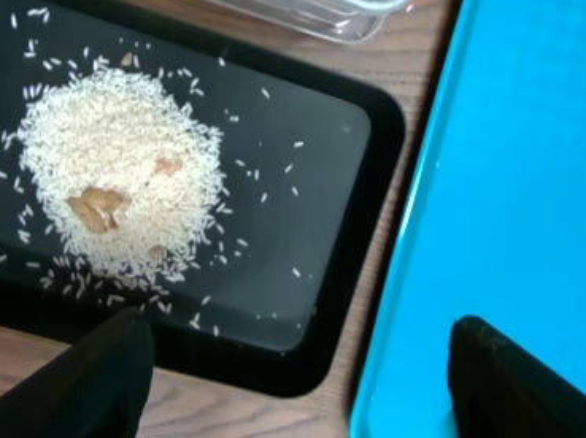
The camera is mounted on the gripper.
Measured along the approach axis, the fingertips are short of the small brown food scrap at (96, 205) by 191 mm.
Relative to the end effector, the small brown food scrap at (96, 205) falls on the left.
